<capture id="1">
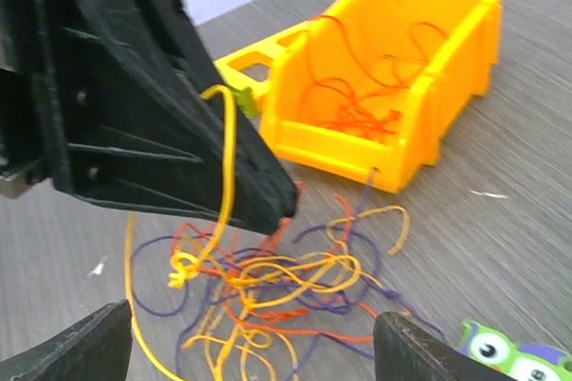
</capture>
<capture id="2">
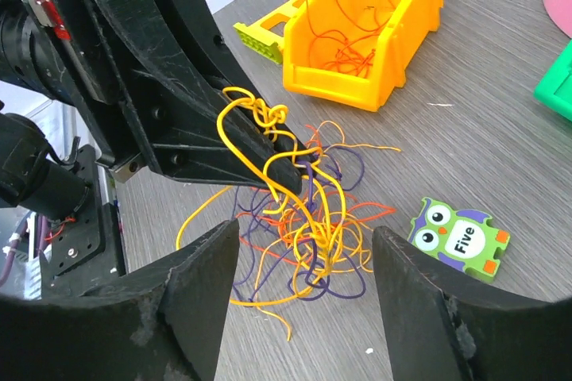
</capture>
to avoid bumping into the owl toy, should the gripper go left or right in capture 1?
left
